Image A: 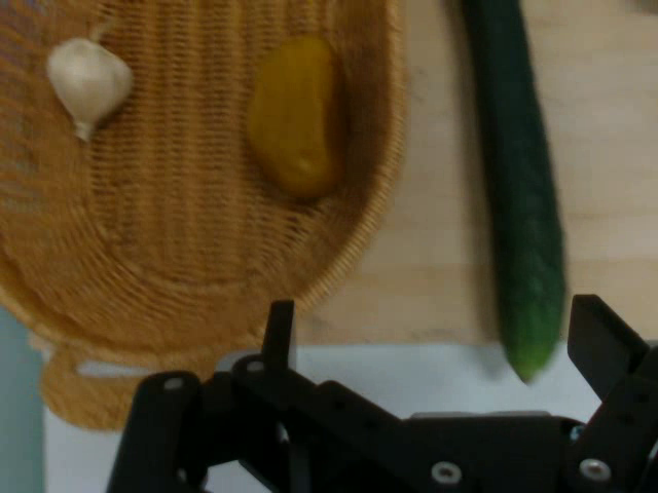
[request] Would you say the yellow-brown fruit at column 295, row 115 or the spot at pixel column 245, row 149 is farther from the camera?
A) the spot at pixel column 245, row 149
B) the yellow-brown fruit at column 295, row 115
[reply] A)
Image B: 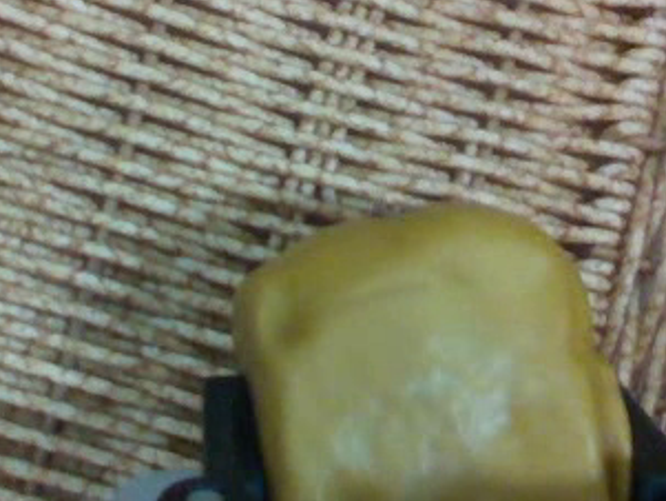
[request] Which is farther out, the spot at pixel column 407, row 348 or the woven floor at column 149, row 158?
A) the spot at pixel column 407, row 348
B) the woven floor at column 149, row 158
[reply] B)
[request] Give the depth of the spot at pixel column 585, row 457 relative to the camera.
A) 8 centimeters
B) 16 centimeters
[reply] B)
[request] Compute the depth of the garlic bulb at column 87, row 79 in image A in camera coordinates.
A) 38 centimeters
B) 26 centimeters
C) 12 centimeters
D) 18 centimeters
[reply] A)
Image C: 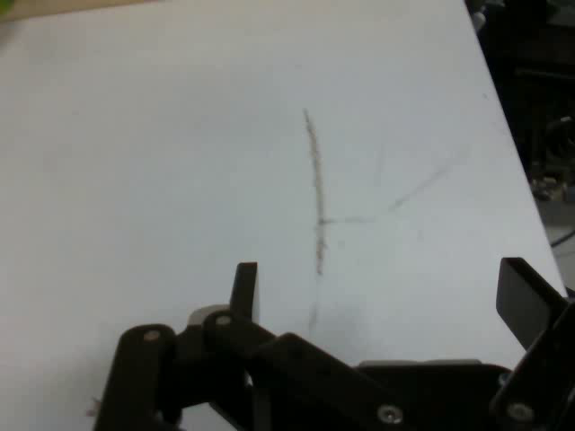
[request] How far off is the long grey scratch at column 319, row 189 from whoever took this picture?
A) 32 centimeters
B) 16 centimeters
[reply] A)
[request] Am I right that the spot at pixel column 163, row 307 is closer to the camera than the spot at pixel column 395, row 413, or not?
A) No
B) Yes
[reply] A)
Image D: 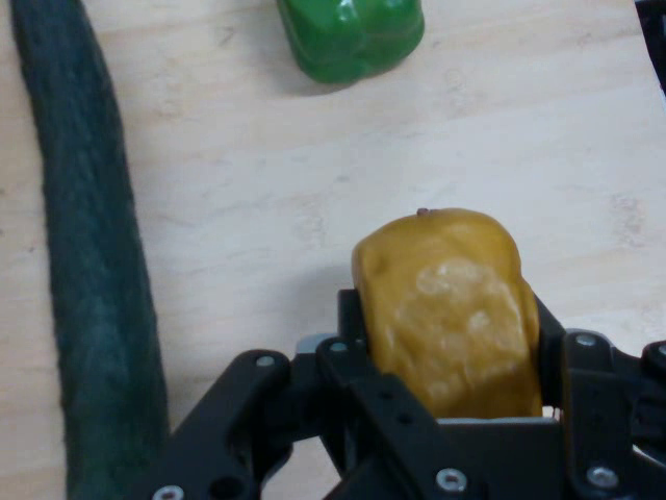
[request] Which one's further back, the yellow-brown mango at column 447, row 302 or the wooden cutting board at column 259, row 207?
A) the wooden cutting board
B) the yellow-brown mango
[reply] A)
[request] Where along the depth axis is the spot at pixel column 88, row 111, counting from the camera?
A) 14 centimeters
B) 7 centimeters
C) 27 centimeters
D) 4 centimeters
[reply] C)
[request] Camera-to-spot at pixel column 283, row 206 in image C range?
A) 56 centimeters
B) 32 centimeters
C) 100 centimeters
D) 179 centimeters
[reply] B)
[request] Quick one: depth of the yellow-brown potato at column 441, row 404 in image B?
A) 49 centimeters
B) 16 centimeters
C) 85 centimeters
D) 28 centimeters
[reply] B)
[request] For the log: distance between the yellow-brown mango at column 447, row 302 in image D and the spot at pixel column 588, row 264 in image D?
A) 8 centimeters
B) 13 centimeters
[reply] B)
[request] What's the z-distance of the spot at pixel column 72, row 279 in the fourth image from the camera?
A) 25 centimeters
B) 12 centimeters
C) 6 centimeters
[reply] A)
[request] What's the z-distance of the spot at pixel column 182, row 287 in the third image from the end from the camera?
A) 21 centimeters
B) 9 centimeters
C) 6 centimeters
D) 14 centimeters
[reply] A)
